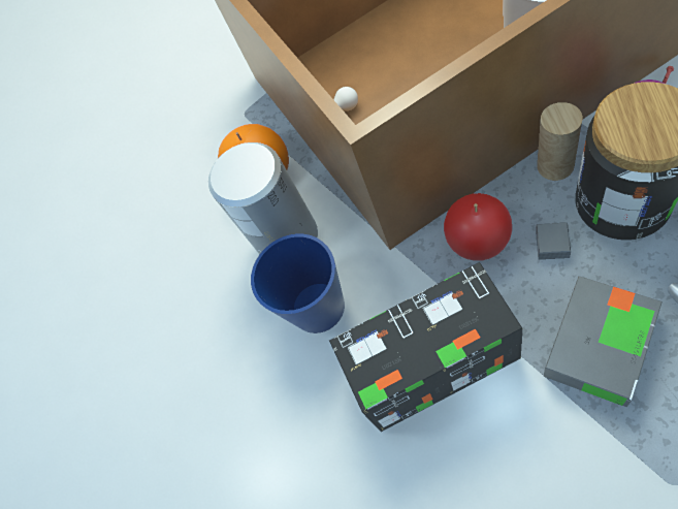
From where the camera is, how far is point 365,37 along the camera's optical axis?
724 mm

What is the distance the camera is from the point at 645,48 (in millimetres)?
565

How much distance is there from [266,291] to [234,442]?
0.139 m

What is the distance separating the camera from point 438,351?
451mm

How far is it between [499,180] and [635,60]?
0.557 ft

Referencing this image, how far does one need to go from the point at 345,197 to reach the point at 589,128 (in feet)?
0.821

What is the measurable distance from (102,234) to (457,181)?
1.308 ft

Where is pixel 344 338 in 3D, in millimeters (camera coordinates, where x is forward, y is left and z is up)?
(475, -4, -66)

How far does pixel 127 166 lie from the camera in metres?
0.727

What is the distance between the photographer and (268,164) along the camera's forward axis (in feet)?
1.694

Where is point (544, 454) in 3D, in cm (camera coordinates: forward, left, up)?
(47.1, -16.4, -16.0)

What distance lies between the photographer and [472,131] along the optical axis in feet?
1.687

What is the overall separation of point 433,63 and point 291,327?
33.9 cm

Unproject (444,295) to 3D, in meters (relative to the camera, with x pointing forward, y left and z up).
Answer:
(0.470, -0.083, -0.033)

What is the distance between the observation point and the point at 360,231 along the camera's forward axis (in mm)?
607

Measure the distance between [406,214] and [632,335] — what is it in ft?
0.714

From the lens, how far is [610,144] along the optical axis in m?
0.447

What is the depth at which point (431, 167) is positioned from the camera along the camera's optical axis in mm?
522
